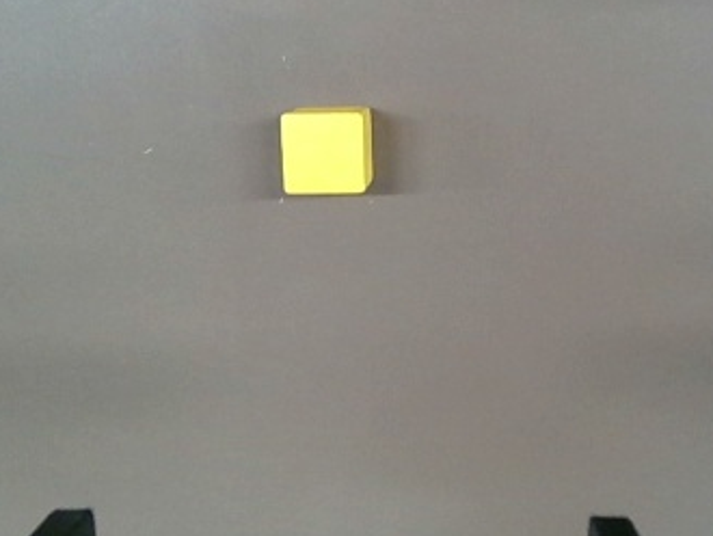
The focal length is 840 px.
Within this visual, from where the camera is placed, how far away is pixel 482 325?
0.571 meters

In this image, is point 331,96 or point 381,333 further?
point 381,333

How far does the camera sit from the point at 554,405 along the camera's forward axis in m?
0.580

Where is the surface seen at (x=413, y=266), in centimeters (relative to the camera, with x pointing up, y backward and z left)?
(0.1, -56.6, -3.9)

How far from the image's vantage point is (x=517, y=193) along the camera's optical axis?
54.4cm

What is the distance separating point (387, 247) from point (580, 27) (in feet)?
0.621

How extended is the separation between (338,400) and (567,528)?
7.49 inches

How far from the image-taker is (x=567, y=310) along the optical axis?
56.1cm

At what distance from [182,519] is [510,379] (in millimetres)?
268

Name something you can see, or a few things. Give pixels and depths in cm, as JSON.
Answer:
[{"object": "block", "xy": [325, 152], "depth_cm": 50.5}]

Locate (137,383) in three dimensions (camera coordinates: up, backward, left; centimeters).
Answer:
(-8.3, -61.5, 15.7)

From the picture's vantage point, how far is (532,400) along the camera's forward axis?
1.907 feet

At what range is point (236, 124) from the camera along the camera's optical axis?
0.555 m

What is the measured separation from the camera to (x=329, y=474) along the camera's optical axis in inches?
24.24

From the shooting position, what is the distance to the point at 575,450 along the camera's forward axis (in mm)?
587

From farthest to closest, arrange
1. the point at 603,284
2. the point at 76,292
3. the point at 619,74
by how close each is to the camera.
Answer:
the point at 76,292, the point at 603,284, the point at 619,74

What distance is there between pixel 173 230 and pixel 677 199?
13.29 inches

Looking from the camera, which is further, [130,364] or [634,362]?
[130,364]
